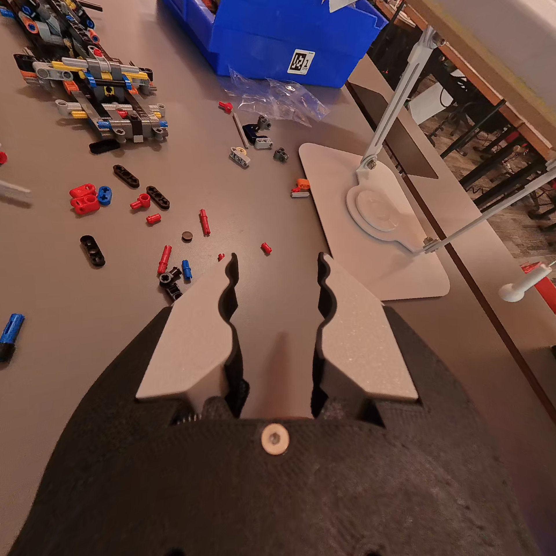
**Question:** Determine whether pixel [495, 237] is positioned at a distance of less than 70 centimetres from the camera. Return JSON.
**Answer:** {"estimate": true}

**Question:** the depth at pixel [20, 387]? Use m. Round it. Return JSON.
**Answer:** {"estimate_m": 0.12}

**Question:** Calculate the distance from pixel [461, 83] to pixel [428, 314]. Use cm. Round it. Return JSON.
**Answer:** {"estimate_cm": 206}

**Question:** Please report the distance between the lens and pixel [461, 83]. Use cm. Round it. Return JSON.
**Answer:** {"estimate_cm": 150}

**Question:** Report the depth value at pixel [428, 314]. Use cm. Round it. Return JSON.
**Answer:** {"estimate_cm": 25}

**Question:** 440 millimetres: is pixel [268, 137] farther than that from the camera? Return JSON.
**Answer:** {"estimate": false}

